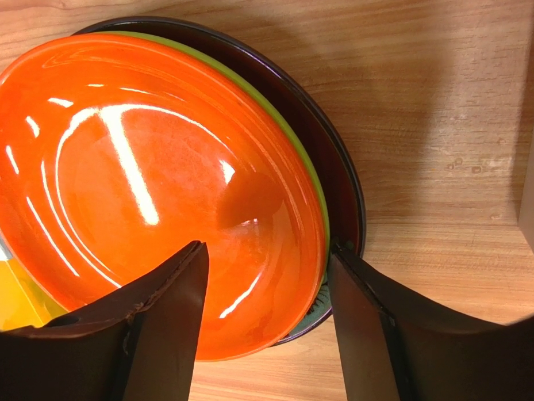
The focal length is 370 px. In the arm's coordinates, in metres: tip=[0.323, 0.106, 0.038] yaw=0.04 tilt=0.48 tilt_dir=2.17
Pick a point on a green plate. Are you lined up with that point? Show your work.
Green plate: pixel (298, 145)
Spot straight below the gripper: (279, 219)
Gap right in the picture ≈ 0.013 m
Gap up in the picture ≈ 0.046 m
Picture right, in the arm's axes = (cos(yaw), sin(yaw)) = (cos(0.04), sin(0.04)) = (0.999, 0.040)
Picture up, in the arm's axes = (-sin(yaw), cos(yaw)) = (-0.040, 0.999)
Move = gap right × picture right + gap up × picture up = 0.013 × (0.999, 0.040) + 0.046 × (-0.040, 0.999) = (0.011, 0.046) m
Goal = tip + move = (0.323, 0.106) + (0.011, 0.046) = (0.334, 0.152) m
Distance to move = √(0.011² + 0.046²) = 0.047 m
Lined up (within 0.02 m)? 0.047 ≥ 0.02, so no
